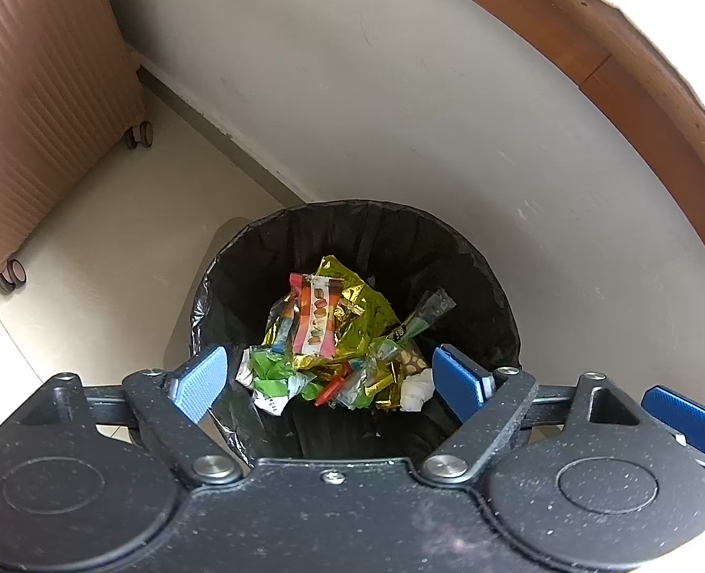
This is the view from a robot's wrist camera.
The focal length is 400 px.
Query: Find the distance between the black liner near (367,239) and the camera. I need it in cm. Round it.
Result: Around 39cm
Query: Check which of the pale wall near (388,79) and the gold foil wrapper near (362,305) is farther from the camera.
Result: The gold foil wrapper
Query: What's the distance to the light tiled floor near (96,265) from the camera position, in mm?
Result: Around 645mm
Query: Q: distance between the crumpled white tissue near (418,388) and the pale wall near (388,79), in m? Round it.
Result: Around 0.32m
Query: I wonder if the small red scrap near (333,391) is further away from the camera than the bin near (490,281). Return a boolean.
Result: True
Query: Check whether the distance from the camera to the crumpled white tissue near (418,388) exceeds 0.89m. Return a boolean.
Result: False
